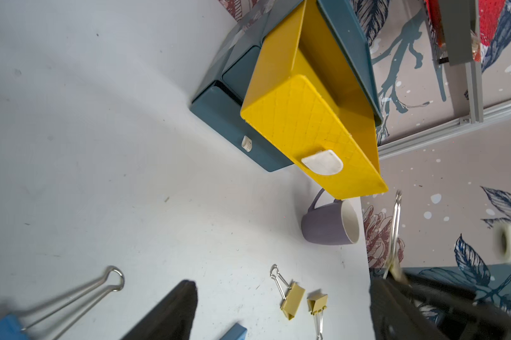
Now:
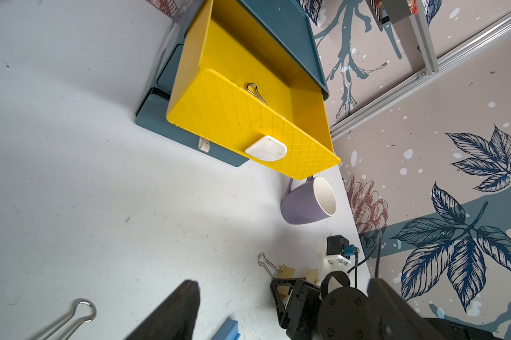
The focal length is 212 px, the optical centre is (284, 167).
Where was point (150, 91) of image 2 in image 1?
[213, 83]
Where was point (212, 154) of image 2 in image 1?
[250, 154]
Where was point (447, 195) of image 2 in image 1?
[473, 251]
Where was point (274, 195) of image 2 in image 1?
[297, 209]
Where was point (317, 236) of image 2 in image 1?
[330, 261]
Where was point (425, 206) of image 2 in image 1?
[446, 257]
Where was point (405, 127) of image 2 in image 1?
[437, 171]
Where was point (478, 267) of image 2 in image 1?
hidden
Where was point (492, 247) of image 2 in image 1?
out of view
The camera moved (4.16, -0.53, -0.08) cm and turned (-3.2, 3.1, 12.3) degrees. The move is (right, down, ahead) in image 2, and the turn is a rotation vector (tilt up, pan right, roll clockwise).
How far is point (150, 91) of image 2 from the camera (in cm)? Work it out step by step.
Match in image 1: (213, 83)
Lens distortion: small, but non-square pixels can throw off triangulation
Depth: about 28.1 cm
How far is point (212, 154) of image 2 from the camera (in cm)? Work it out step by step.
Match in image 1: (250, 154)
Lens distortion: small
Without the rotation = (250, 154) rotated by (3.2, -3.1, -12.3) degrees = (235, 151)
Parallax in x = 235 - 212 = 23 px
Pixels from centre = 235 - 284 = -49 px
Depth = (focal length * move right - pixels from centre * move ahead) / parallax = (212 * 4.16 - (-49) * (-0.08)) / 23 = (881.92 - 3.92) / 23 = 878 / 23 = 38.2 cm
